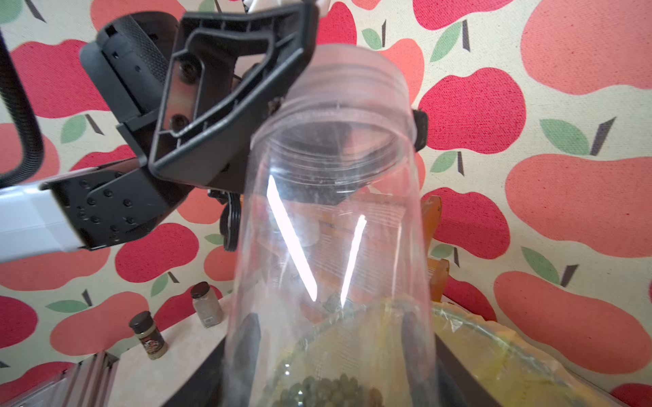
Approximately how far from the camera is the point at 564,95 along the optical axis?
12.24 inches

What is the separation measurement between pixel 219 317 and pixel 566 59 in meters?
0.826

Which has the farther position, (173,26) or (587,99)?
(587,99)

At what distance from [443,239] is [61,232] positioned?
583 millimetres

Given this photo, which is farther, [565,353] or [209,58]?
[565,353]

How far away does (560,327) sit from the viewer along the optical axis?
395 millimetres

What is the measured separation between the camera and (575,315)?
374 mm

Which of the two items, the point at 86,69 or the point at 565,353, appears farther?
the point at 565,353

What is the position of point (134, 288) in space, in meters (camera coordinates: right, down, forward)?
(-0.524, 0.233, 0.616)

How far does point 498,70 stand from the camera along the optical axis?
14.01 inches

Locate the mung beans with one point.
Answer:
(327, 391)

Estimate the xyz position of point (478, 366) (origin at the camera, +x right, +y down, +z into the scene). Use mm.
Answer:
(125, 131, 188)

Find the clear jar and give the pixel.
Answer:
(331, 246)

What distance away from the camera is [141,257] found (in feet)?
2.002

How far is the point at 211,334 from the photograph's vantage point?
582 mm

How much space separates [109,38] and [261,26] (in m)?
0.141

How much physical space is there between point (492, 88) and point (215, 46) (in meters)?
0.435

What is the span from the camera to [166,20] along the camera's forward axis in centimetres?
14.2

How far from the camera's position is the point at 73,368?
1.883 feet
